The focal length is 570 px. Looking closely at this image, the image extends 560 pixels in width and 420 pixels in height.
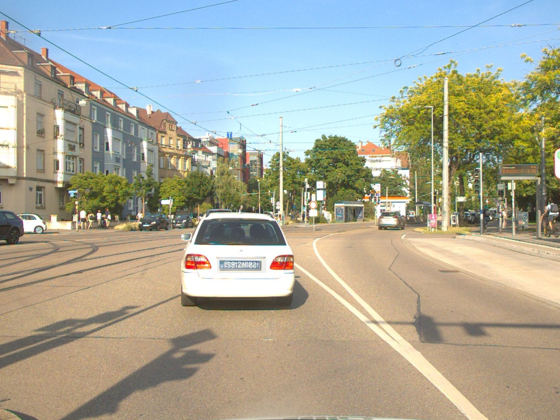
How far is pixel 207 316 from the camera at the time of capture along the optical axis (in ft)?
27.2

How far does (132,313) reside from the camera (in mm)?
8523

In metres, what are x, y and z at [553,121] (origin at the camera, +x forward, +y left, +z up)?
(29.13, -14.31, 4.40)

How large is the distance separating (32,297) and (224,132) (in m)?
22.0

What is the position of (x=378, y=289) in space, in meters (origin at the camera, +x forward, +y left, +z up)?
(11.27, -1.97, -1.52)

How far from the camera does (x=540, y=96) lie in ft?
95.8

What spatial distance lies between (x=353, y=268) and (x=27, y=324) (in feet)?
31.7

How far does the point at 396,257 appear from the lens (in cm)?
1920

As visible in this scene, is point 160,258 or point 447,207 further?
point 447,207

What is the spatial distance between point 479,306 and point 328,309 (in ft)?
8.49

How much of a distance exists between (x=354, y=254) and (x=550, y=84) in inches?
595

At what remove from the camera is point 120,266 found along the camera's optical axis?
15446 mm

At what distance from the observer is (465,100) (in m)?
44.5

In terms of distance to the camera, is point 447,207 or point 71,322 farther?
point 447,207

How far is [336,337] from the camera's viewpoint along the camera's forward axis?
276 inches

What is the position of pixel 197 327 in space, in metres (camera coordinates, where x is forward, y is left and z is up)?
(7.58, 1.09, -1.50)

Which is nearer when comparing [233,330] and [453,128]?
[233,330]

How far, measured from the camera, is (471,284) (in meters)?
12.0

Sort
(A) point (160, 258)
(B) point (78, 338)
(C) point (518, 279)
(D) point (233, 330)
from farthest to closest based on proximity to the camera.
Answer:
(A) point (160, 258), (C) point (518, 279), (D) point (233, 330), (B) point (78, 338)

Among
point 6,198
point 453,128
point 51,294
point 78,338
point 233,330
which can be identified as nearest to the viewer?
point 78,338

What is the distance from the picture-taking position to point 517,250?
1980 centimetres

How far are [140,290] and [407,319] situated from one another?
534 cm

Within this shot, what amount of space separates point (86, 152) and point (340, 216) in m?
34.0
